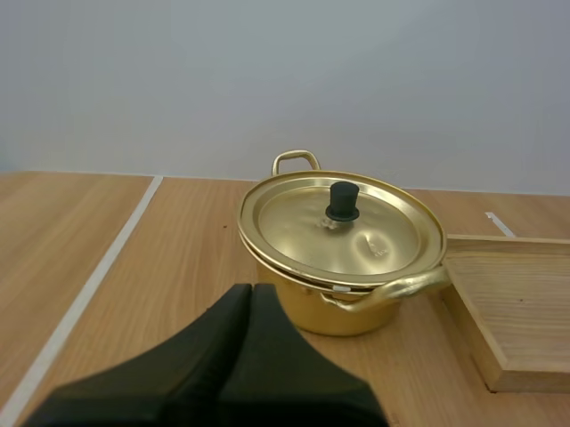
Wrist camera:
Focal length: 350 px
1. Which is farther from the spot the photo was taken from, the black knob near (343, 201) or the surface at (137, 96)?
surface at (137, 96)
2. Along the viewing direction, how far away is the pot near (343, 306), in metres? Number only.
0.23
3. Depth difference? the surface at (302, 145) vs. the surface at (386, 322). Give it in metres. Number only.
0.18
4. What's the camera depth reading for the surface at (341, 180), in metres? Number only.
0.35
